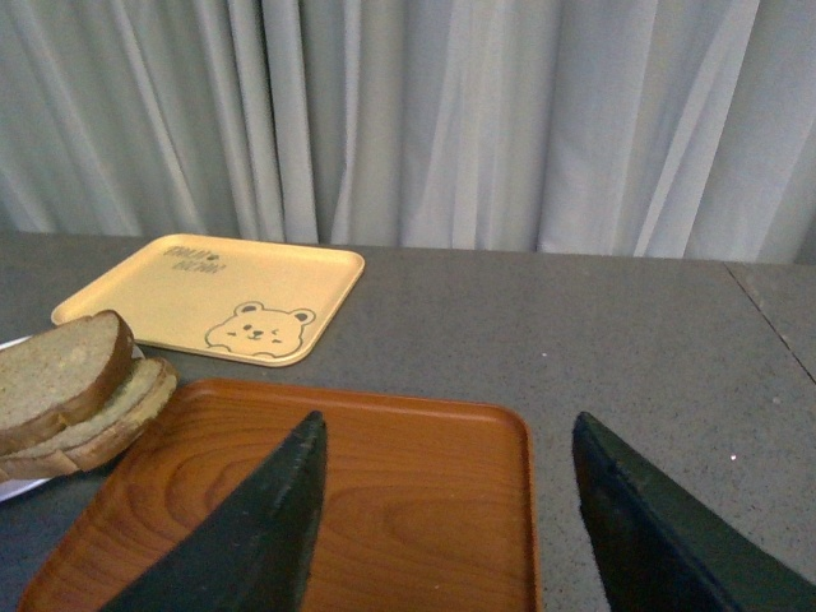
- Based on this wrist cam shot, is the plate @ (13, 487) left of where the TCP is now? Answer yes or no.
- Yes
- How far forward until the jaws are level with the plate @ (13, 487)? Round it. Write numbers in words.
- Seventeen centimetres
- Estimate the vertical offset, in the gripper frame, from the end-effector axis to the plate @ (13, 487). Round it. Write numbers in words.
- Down by twenty-two centimetres
